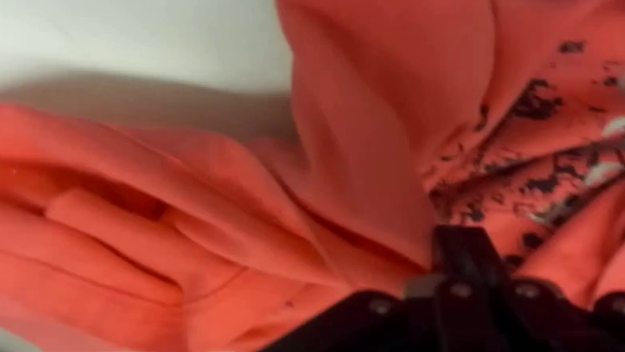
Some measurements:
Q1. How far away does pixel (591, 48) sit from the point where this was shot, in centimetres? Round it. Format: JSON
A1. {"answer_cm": 22}

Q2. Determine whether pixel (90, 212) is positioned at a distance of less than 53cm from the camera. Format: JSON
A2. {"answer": true}

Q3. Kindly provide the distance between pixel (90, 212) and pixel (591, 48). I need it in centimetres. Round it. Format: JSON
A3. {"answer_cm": 20}

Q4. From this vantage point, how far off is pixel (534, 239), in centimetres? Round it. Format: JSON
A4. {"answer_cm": 25}

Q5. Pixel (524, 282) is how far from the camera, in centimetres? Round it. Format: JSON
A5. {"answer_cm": 13}

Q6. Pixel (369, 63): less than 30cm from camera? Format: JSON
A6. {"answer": true}

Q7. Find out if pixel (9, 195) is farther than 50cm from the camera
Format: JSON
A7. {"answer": false}

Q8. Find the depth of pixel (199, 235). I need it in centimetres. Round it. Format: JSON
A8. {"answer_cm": 22}

